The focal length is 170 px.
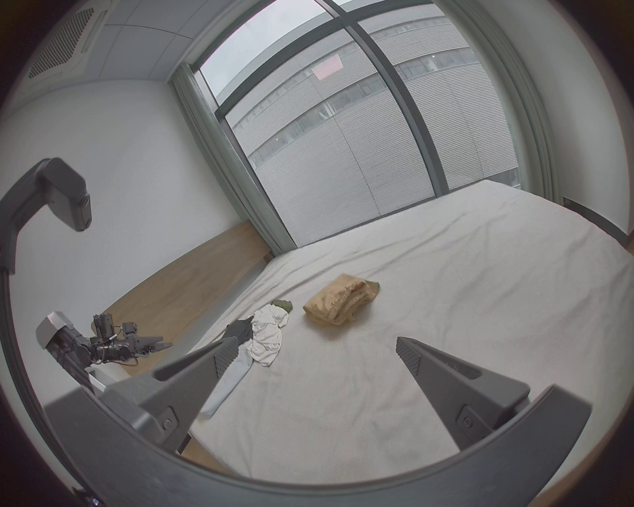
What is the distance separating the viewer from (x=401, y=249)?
71.3 cm

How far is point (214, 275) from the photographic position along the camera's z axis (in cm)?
113.6

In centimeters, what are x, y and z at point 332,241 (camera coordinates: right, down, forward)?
(11.8, -10.2, 132.1)

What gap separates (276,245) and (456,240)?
144.7 centimetres

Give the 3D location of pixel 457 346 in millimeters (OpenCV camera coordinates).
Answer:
(294, 193, 266)

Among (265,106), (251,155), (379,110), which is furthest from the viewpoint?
(251,155)

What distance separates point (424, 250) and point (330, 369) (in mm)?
557

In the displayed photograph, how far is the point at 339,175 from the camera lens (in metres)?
1.314

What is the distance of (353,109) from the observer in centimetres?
104.3

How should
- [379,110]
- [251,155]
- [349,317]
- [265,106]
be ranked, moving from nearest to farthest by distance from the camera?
[349,317]
[379,110]
[265,106]
[251,155]

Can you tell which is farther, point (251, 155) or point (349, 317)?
point (251, 155)

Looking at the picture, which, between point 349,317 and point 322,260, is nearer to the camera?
point 349,317

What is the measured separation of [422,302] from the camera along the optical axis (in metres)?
0.425

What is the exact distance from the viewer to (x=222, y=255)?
124.8 centimetres

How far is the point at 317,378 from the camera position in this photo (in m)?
0.388

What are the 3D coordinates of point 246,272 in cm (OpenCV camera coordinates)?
(-59.3, 15.4, 138.9)

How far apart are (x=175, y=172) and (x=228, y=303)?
116.9 centimetres

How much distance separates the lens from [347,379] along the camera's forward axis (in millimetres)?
347

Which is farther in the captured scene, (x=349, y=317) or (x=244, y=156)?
(x=244, y=156)

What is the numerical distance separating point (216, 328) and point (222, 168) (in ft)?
4.477

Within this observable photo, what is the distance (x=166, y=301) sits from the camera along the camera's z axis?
2.635 feet

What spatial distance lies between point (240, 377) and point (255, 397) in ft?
0.416

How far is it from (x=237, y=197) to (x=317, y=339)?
4.855ft
